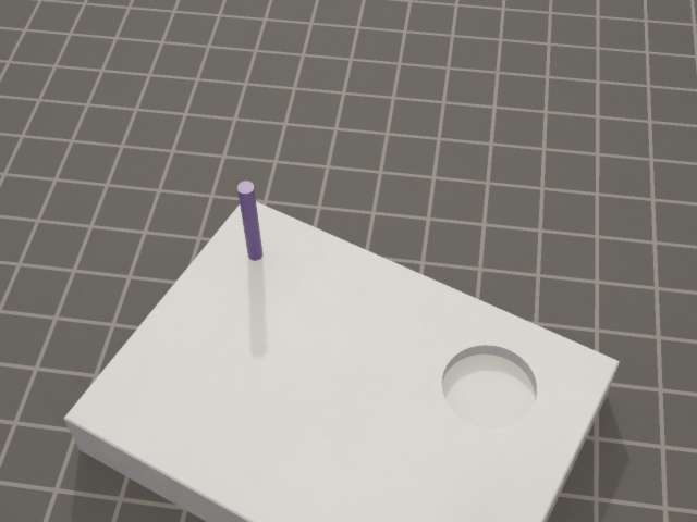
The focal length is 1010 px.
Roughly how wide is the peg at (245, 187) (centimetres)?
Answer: 0.5
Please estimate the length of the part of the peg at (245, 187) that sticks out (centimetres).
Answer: 3.1
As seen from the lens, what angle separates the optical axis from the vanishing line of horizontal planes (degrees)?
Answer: 53
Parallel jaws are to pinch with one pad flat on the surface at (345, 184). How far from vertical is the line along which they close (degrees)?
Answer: 0
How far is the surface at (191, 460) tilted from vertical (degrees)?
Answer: 90
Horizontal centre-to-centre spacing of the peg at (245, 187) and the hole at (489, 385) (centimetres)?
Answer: 8.2
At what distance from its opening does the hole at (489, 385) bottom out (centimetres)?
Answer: 0.5
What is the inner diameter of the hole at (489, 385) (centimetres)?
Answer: 2.6
